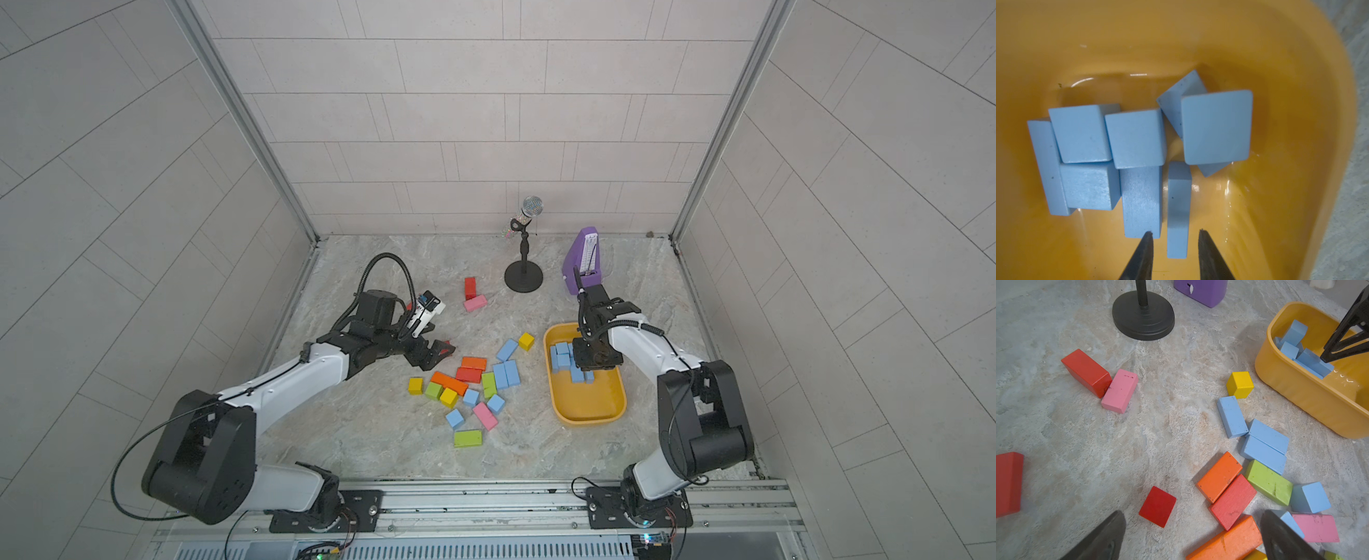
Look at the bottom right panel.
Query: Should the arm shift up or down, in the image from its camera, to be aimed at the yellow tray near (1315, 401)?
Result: Needs to go up.
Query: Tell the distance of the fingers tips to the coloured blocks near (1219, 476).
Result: Close to 4.0in.
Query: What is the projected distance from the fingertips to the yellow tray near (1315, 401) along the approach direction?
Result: That'd be 6.5in.
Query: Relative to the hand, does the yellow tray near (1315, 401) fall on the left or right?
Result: Right, judging by the image.
